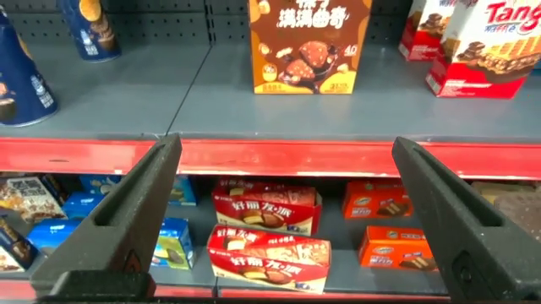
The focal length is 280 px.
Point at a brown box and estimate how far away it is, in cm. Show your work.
Position in the image: (307, 33)
Endpoints: (251, 46), (361, 46)
Size in the image = 361 − 251 = 110 px
True size ≈ 13.6 cm
Depth = focal length × true size ÷ size in the image = 280 × 13.6 ÷ 110 = 34.6 cm
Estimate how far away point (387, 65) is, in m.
0.461
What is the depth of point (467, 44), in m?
0.331
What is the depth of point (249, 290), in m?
0.597
